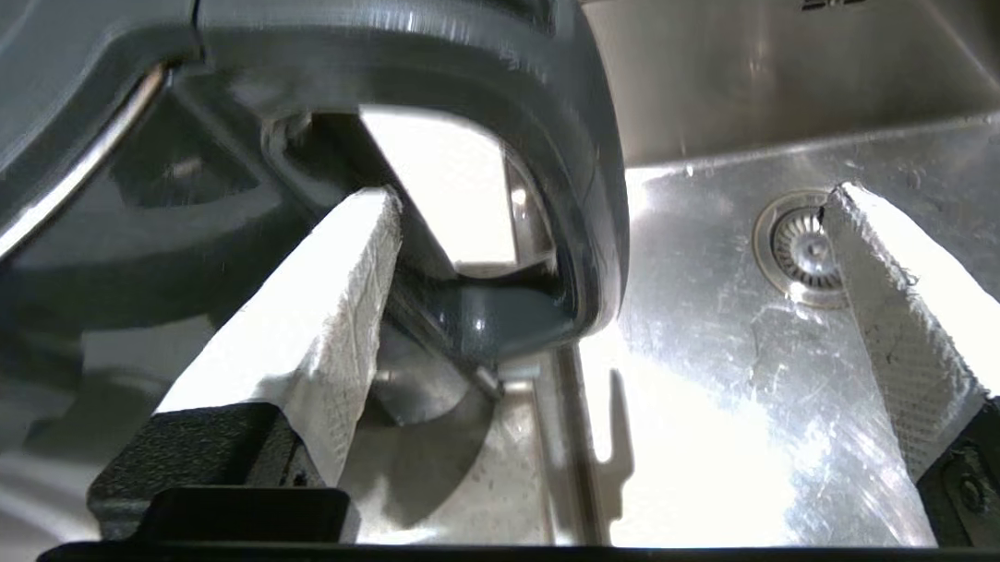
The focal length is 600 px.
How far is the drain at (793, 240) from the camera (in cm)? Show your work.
Physical span ≈ 10.3 cm
Edge pixels: (785, 196), (805, 304)
Apparent span = √((805 − 785)² + (304 − 196)²) = 110 px
Depth = focal length × physical span / apparent span = 600 × 10.3 / 110 = 56.2 cm
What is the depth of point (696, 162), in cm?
57.2
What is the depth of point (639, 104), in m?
0.487
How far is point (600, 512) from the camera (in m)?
0.455
